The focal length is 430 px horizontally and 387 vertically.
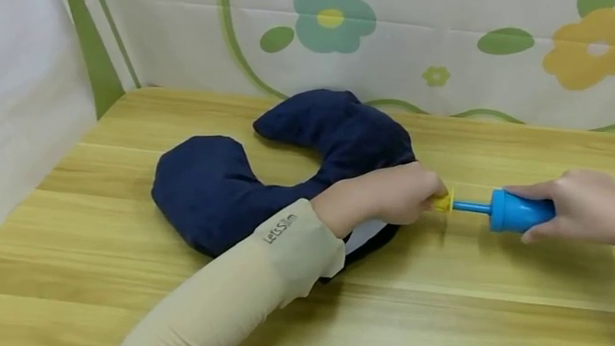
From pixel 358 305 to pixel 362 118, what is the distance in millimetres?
247

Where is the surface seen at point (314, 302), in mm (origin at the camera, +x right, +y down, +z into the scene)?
(11, 154, 494)

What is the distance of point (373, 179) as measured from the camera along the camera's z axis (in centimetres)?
40.7

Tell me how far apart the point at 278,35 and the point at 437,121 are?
0.291 meters

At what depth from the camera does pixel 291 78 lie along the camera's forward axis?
0.692 meters

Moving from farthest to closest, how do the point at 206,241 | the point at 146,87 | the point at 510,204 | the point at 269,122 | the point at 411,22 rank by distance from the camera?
the point at 146,87, the point at 269,122, the point at 411,22, the point at 206,241, the point at 510,204

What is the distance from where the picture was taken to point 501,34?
21.13 inches

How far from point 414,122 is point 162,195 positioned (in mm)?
379

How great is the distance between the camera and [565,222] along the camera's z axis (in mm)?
393

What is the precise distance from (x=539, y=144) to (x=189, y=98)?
574 millimetres

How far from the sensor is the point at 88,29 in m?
0.643

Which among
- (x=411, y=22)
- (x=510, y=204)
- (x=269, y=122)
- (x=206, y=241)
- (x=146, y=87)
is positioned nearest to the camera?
(x=510, y=204)

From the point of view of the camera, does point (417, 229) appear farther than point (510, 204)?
Yes

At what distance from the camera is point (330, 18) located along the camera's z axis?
590mm

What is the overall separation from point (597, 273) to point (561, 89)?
29.6 cm

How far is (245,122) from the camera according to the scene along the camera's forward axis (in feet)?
2.269

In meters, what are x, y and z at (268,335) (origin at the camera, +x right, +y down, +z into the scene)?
(-0.036, 0.182, 0.482)

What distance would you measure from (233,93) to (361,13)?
0.912ft

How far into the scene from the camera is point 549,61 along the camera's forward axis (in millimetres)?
549

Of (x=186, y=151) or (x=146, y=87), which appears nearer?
(x=186, y=151)

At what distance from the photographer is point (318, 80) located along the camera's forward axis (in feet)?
2.232

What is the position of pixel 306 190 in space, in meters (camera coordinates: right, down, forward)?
(0.000, 0.022, 0.525)
